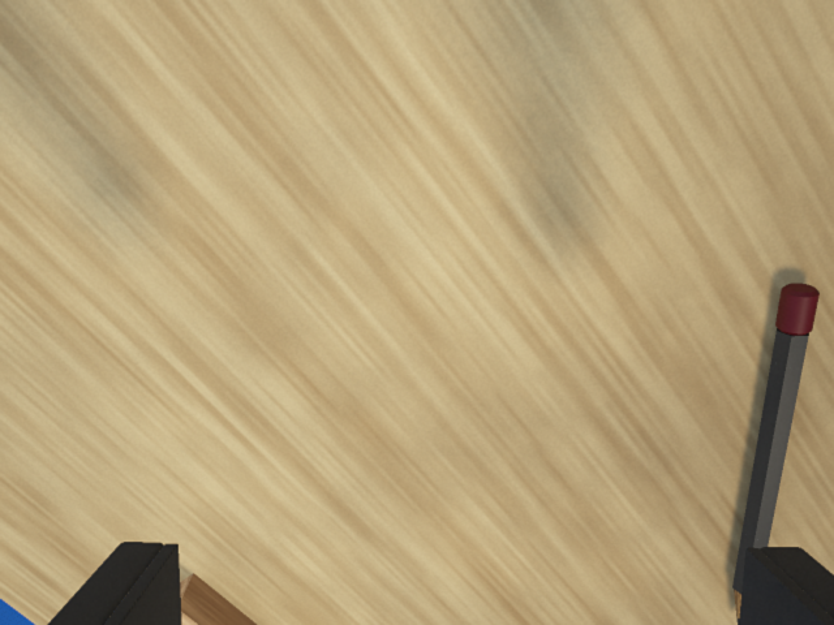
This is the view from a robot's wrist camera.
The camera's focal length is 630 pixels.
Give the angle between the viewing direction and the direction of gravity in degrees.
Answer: 23
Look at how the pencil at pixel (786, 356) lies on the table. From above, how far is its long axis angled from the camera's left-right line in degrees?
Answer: 86
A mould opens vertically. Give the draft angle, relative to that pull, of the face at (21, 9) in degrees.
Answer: 90
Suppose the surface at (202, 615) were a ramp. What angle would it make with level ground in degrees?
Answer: 90
